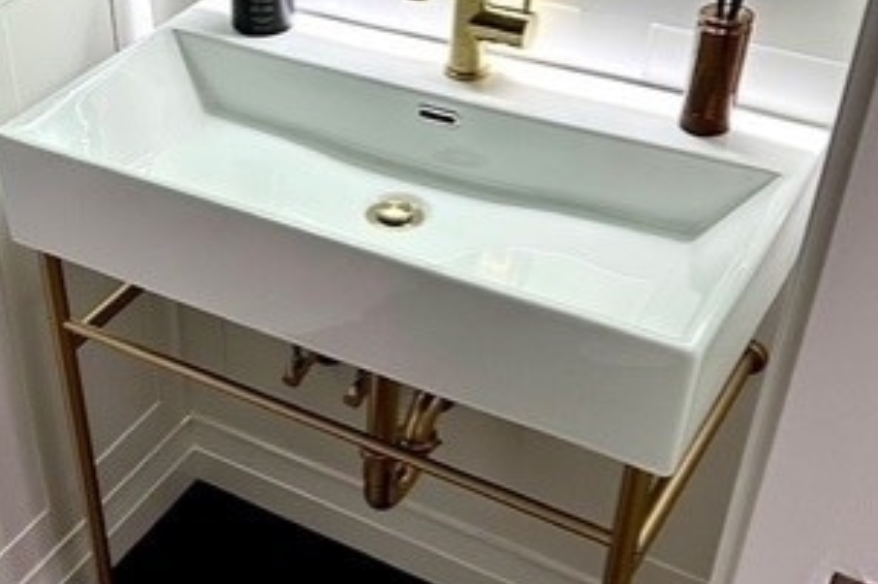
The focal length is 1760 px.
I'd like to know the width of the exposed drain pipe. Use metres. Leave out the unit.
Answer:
0.09
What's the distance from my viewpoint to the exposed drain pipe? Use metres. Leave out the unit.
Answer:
1.89
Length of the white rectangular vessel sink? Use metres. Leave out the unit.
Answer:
0.77
